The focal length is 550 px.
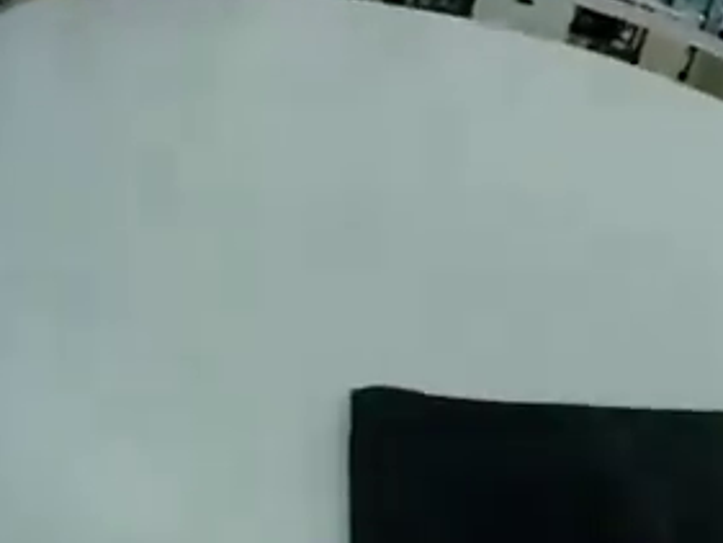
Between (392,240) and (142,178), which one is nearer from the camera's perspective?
(392,240)

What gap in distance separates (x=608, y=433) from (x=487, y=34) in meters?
0.77

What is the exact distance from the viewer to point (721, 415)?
0.19m

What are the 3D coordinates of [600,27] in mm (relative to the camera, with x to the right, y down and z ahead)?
(2029, -2311, 4259)

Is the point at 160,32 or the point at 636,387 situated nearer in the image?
the point at 636,387

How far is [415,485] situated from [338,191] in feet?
0.66

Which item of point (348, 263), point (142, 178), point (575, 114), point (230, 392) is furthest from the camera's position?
point (575, 114)

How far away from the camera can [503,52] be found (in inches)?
27.37

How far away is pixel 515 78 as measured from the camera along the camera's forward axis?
1.931 feet

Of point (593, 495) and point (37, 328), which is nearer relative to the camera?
point (593, 495)

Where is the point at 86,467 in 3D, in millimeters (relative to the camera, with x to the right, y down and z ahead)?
(-96, 60, 158)

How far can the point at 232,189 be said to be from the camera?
31.9 cm

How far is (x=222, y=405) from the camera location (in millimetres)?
186

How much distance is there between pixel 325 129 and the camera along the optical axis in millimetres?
407

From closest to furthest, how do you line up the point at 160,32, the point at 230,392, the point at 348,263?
the point at 230,392, the point at 348,263, the point at 160,32

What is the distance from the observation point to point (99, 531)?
140 mm

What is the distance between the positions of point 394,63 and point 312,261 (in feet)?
1.30

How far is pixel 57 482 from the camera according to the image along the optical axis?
0.15 m

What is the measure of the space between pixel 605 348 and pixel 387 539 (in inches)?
5.46

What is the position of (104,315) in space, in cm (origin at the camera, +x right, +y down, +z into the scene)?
(-11.5, 1.5, 22.1)

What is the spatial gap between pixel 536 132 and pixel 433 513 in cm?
37.0

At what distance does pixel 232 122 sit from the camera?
1.342 feet

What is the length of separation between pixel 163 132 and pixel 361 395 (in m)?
0.29
